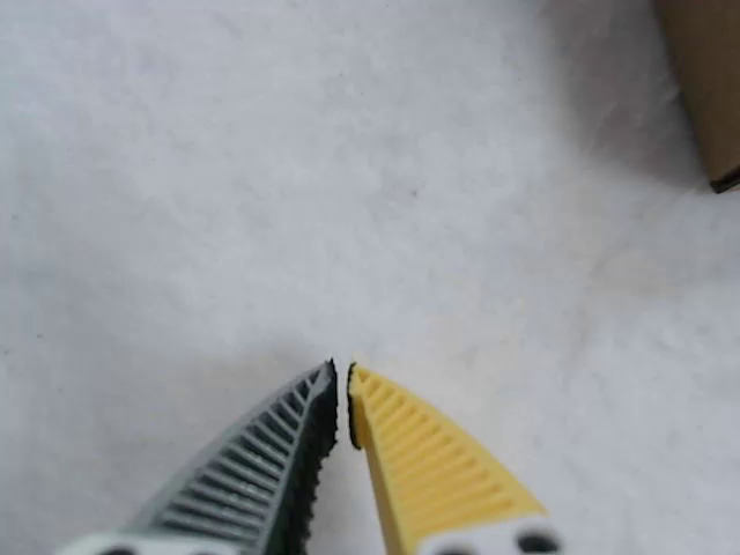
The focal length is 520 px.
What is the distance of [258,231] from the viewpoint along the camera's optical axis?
166 millimetres

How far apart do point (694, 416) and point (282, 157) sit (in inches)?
5.73

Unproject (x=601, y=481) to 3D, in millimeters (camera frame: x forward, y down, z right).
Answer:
(149, 57, 66)

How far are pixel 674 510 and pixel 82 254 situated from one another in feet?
0.636

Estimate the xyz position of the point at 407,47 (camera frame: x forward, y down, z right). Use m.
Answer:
(0.170, -0.075, 0.012)

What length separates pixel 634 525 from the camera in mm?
147

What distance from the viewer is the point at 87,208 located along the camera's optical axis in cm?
17.1

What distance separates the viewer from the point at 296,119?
0.170 m

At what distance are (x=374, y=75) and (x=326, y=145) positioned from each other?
28mm

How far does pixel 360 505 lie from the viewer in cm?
15.0

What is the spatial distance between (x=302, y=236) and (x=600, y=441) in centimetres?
10.7

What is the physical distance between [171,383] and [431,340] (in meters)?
0.081

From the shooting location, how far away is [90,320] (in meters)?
0.166

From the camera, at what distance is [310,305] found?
0.161 meters

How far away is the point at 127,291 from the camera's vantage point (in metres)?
0.166

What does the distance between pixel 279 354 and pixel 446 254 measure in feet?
0.197

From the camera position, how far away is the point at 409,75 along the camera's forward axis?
16.9 centimetres

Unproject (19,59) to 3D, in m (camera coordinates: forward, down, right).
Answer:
(0.180, -0.076, -0.121)
